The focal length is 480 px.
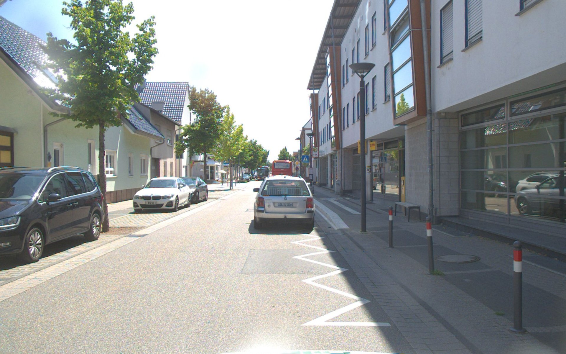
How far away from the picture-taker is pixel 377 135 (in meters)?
22.5

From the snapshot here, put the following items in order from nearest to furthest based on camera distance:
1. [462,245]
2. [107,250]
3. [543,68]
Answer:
[543,68], [462,245], [107,250]

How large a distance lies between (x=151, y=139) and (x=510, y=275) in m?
29.0

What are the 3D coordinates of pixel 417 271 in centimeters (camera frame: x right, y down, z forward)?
(208, 149, 763)

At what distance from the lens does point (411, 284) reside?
6844 mm

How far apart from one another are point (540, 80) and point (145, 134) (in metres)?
25.2

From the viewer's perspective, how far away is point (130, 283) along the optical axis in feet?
22.4

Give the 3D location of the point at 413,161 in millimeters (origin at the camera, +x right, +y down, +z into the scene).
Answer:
(4197, -405, 15888)

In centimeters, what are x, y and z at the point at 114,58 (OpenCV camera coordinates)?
(-477, -304, 1311)

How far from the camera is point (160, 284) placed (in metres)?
6.73

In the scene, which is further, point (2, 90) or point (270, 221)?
point (2, 90)

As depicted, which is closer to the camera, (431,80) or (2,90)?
(431,80)

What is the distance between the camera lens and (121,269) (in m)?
8.00

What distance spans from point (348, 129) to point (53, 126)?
1750cm

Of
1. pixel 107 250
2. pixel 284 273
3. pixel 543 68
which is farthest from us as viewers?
pixel 107 250

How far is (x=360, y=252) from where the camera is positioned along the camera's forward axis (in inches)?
377

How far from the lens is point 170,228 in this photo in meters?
14.3

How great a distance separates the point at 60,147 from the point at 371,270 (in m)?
16.7

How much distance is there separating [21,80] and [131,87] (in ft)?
21.2

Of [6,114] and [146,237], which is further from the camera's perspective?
[6,114]

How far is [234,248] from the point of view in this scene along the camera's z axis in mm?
9977

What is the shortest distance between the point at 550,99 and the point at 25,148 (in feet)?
58.6

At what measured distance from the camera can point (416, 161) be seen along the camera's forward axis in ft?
50.8
